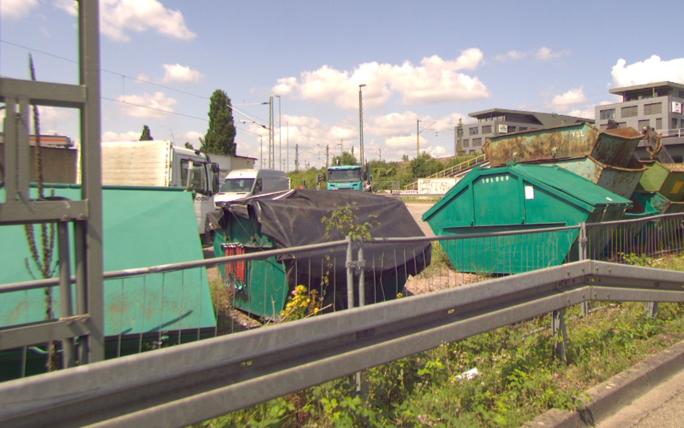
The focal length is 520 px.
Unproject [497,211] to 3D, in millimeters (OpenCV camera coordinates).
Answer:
(2798, -41, 9113)

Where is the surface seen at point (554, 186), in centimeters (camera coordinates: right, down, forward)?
(349, -43, 827)

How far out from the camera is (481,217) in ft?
30.8

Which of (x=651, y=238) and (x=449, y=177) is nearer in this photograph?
(x=651, y=238)

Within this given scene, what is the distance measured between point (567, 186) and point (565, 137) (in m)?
2.71

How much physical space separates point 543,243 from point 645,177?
16.0ft

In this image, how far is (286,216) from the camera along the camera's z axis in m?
5.58

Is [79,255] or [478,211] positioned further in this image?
[478,211]

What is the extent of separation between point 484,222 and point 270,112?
89.8 feet

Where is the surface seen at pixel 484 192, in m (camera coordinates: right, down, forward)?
(2.63, -0.38, 9.32)

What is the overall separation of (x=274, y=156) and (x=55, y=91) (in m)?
33.4

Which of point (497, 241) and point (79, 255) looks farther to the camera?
point (497, 241)

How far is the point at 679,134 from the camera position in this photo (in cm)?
5655

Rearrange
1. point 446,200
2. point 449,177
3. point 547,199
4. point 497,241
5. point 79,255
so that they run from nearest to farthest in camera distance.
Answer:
1. point 79,255
2. point 547,199
3. point 497,241
4. point 446,200
5. point 449,177

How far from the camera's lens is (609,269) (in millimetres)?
9903

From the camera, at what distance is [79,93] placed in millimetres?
1879

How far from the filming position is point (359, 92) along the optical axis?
43705 mm

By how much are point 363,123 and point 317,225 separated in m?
38.8

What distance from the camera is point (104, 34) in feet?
6.08

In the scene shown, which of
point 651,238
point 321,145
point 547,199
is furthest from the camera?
point 321,145

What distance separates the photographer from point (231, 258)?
23.1 ft

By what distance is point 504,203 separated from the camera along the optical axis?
355 inches

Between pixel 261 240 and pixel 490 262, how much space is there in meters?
4.84
